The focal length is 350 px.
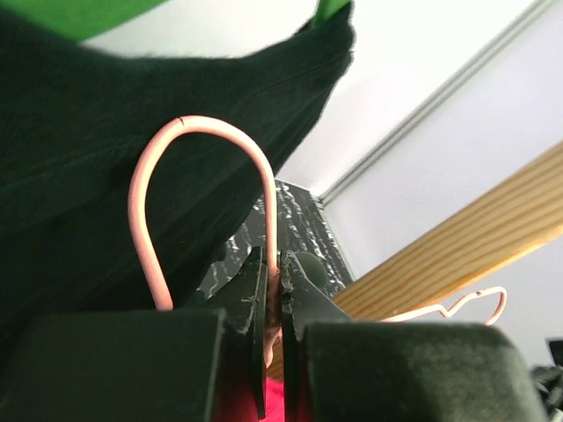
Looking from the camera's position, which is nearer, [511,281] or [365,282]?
[365,282]

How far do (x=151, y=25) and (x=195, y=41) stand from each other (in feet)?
0.258

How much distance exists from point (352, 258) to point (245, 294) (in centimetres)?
98.4

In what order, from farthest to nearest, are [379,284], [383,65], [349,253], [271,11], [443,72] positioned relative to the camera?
[349,253]
[443,72]
[383,65]
[271,11]
[379,284]

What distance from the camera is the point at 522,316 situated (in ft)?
2.417

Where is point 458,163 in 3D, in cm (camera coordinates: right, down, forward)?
(46.4, -12.4, 90.4)

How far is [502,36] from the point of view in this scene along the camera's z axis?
0.869m

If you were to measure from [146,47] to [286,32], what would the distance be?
0.267 m

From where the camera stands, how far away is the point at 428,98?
97.4 centimetres

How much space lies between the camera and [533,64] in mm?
824

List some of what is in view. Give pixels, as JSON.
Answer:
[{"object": "hook", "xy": [200, 131]}]

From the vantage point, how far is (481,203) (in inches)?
9.46

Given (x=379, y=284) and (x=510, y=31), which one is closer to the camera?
(x=379, y=284)

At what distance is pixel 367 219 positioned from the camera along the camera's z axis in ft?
3.506

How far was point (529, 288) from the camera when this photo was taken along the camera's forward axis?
0.739 meters

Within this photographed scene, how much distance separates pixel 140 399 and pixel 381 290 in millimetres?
273

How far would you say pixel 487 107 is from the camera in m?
0.877

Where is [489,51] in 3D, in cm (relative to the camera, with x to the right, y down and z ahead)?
(53.6, -41.2, 88.6)
